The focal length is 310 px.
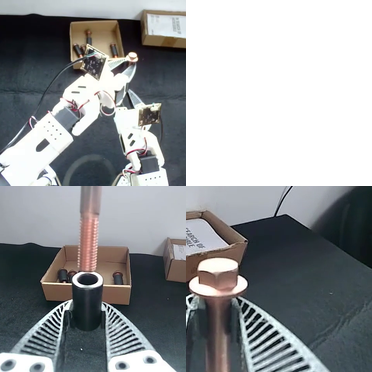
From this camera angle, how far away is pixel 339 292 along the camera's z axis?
1.803 feet

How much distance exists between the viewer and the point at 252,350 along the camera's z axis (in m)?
0.10

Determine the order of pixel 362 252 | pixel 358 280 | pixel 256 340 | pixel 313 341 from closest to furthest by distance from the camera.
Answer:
pixel 256 340 → pixel 313 341 → pixel 358 280 → pixel 362 252

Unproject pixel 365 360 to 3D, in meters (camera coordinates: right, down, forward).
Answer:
(0.114, 0.107, 0.440)

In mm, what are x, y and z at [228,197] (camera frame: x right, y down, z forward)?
(-92, -151, 560)

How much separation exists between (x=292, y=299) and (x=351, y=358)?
11.7 cm

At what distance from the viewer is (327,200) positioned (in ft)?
2.77

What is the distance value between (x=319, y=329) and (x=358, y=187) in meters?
0.60

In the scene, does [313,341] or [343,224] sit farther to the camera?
[343,224]

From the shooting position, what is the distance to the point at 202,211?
1.710ft

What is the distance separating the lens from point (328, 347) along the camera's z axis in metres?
0.43

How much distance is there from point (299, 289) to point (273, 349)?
42.1 cm

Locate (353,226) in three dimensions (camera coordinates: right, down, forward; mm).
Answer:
(211, -150, 896)

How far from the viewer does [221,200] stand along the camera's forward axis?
550 millimetres

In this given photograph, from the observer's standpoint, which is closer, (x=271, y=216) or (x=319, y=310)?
(x=319, y=310)

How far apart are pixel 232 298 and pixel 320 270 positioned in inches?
18.99

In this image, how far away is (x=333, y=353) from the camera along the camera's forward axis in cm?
42.7

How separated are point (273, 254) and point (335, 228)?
441 mm

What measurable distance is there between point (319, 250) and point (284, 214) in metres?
0.14

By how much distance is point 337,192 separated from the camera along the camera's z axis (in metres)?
0.86

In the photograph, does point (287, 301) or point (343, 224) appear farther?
point (343, 224)

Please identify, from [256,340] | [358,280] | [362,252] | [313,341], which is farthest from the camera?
[362,252]

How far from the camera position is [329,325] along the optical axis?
0.47 meters
